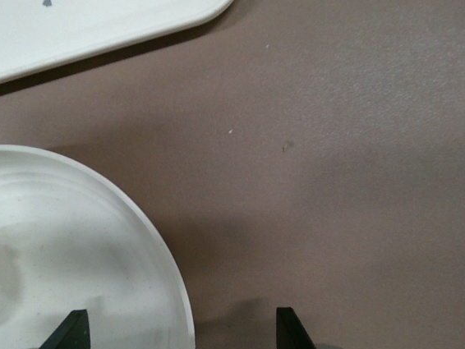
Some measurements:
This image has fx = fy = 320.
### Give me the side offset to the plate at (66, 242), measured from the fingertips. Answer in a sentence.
The left/right gap between the gripper fingers and the plate at (66, 242) measures 7 centimeters to the left.

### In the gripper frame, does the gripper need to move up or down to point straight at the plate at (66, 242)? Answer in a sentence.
In the gripper frame, the vertical direction toward the plate at (66, 242) is up.

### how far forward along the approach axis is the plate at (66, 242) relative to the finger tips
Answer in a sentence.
The forward distance from the fingertips along the gripper's axis to the plate at (66, 242) is 2 centimeters.

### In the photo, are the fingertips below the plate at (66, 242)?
Yes.

